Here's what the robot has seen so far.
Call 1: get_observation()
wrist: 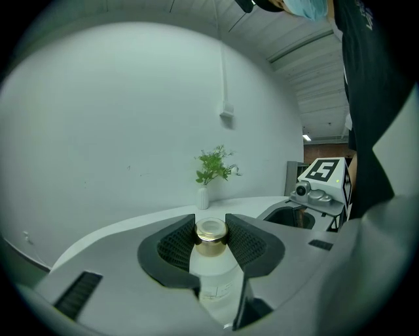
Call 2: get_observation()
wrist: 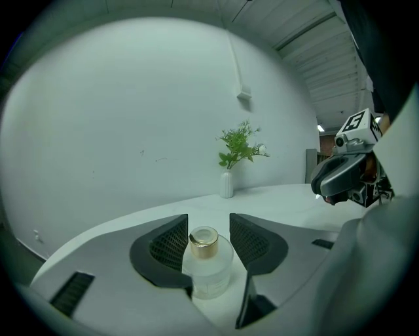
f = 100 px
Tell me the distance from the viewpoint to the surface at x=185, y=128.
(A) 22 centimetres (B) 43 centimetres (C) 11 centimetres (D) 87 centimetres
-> B
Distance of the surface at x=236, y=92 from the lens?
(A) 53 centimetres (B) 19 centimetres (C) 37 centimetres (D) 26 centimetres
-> A
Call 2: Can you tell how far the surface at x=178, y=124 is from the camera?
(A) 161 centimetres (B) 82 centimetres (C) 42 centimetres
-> C
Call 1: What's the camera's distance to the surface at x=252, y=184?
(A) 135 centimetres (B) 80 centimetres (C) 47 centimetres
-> B
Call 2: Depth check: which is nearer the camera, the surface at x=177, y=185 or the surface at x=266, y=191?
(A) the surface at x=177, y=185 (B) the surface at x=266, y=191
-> A
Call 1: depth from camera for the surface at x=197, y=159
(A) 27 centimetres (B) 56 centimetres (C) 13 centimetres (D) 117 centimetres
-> B
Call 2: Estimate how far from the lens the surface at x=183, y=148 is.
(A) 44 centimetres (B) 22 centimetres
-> A
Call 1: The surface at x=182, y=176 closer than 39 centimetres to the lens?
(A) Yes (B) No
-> B
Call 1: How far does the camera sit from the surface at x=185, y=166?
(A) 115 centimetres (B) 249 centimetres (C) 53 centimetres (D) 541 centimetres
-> C
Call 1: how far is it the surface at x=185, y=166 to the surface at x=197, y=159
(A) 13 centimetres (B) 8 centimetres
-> B
